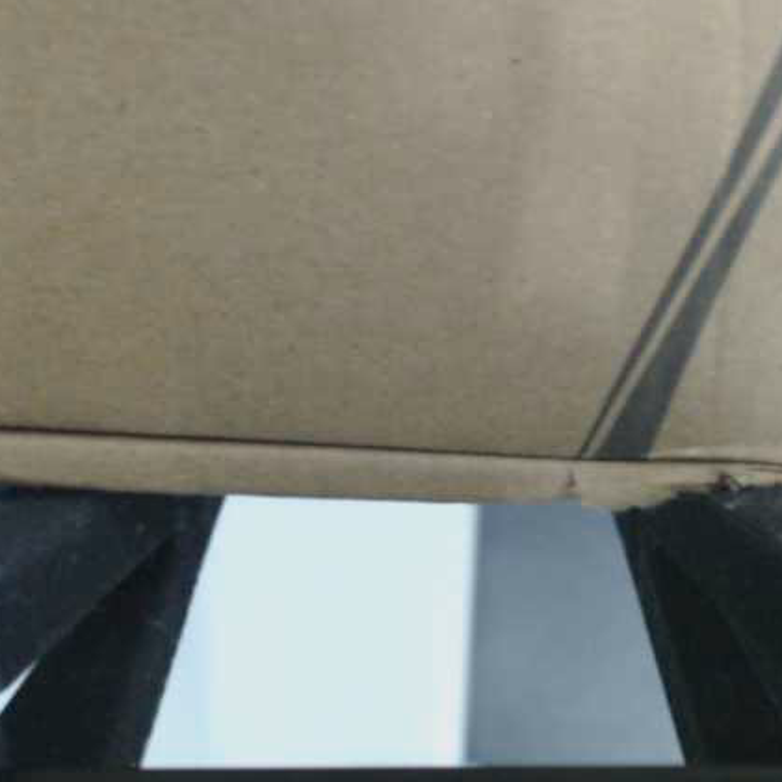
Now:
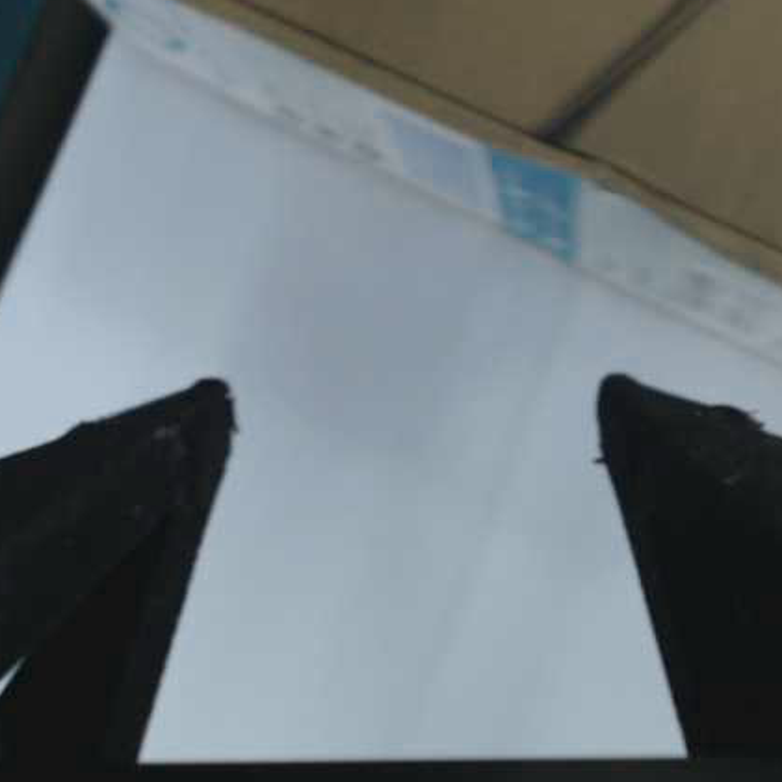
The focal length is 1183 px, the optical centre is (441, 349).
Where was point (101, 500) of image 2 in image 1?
on the gripper
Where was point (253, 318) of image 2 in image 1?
out of view
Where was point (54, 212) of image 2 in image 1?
out of view
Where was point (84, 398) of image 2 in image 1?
out of view
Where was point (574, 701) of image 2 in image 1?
out of view
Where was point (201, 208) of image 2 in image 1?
out of view
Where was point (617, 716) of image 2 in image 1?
out of view
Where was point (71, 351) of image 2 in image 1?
out of view
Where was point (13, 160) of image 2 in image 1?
out of view
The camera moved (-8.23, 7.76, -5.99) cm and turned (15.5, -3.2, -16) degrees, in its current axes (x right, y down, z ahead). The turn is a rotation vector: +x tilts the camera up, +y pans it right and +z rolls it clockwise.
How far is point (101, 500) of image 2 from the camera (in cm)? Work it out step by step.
Same point in image 1: it moves with the camera, so can't triangulate
Estimated depth ≈ 11.2 cm
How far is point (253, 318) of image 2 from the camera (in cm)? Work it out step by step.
Same point in image 1: out of view, so can't triangulate
Estimated depth ≈ 31.1 cm
